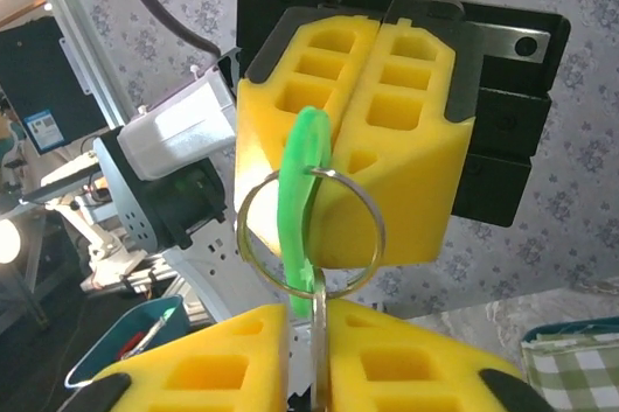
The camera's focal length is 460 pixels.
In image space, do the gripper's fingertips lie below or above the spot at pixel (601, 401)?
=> above
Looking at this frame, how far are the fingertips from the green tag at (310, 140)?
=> about 44 mm
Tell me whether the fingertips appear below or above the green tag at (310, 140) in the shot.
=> below
